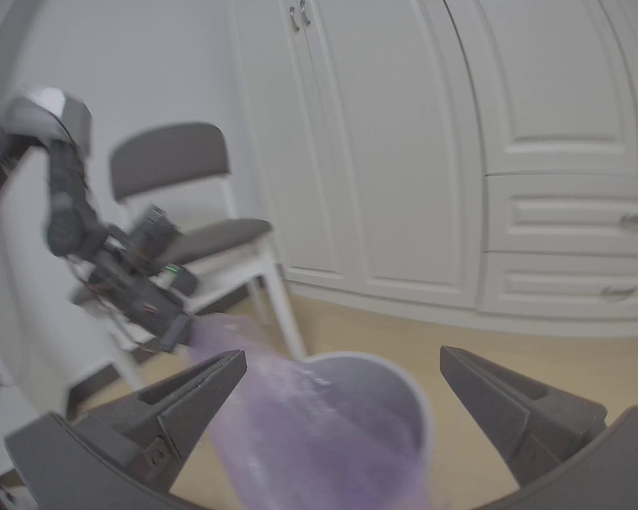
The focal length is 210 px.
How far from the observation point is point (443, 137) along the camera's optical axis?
1.272ft

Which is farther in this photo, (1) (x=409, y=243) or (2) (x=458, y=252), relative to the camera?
(1) (x=409, y=243)

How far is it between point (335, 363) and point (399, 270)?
389 millimetres

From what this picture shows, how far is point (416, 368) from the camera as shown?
48.0cm

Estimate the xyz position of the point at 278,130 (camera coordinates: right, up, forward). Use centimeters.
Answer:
(-15.0, 43.7, 67.2)

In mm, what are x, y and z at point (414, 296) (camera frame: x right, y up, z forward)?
(292, -128, 602)

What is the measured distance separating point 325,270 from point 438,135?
57.9 centimetres

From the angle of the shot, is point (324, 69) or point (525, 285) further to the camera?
point (324, 69)

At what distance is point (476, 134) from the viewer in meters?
0.341

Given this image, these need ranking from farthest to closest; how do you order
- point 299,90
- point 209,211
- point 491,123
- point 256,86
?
1. point 209,211
2. point 256,86
3. point 299,90
4. point 491,123

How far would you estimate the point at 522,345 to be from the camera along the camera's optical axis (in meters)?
0.399

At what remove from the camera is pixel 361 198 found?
1.928ft

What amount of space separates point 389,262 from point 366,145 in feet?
1.127

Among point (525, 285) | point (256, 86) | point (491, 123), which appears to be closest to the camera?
point (491, 123)

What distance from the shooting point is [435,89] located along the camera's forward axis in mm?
350

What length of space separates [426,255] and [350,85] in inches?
19.94

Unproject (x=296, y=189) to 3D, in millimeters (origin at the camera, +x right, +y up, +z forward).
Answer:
(-83, 231, 731)

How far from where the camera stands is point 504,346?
425 millimetres

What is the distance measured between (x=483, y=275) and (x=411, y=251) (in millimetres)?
206

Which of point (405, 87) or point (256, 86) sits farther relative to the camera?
point (256, 86)

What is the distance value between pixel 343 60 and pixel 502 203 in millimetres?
548

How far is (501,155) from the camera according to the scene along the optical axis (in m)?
0.325

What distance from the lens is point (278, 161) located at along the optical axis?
0.730 m
